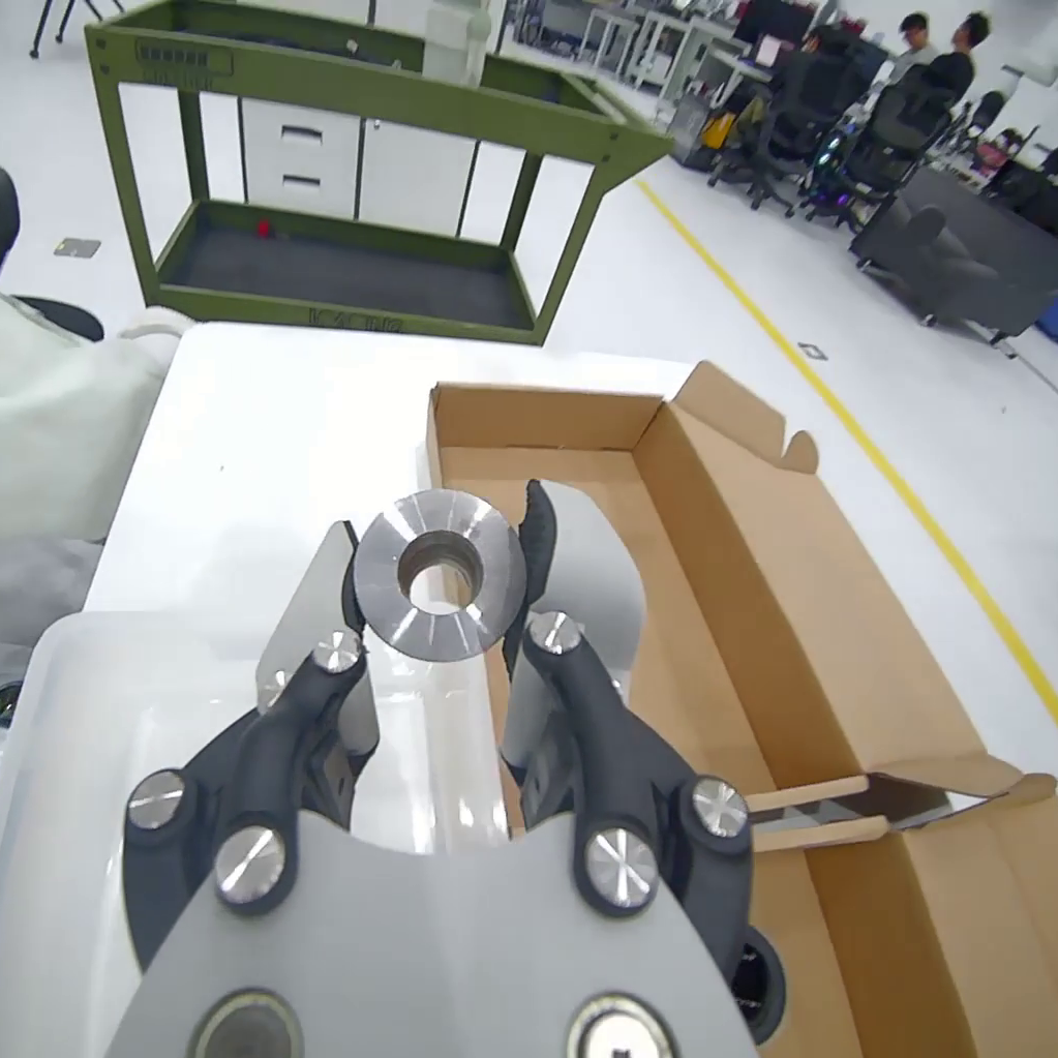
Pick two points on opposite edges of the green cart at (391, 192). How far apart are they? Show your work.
Physical size ≈ 64.7 cm
Edge pixels: (106, 140), (589, 229)
Size in the image = sqrt((589 - 106)^2 + (229 - 140)^2) = 491 px
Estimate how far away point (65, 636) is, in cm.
21.0
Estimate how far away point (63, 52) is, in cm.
264.0
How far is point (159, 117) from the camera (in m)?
2.21
